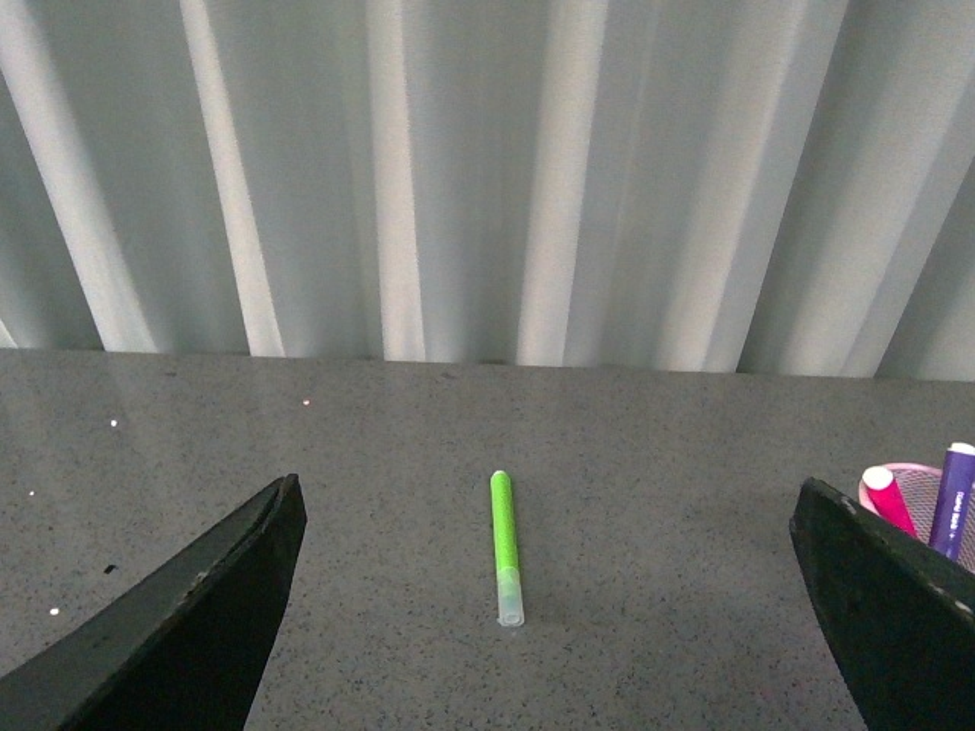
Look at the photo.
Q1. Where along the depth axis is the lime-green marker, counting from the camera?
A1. The camera is 45.9 cm from the lime-green marker.

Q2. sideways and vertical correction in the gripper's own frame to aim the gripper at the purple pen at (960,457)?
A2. Aligning the claw with the purple pen at (960,457) in the gripper's own frame takes 27.1 cm to the right and 15.1 cm down.

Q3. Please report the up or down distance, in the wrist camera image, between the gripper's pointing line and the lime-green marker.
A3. Looks like 24.9 cm down.

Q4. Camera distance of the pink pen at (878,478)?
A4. The pink pen at (878,478) sits about 38.4 cm away.

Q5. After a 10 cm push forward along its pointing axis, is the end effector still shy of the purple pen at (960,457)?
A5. Yep

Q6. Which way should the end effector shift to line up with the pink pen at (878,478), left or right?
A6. That's right.

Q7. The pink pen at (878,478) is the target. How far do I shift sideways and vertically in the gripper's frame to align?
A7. To line the gripper up with the pink pen at (878,478) in its own frame, it should move 24.1 cm to the right and 18.0 cm down.

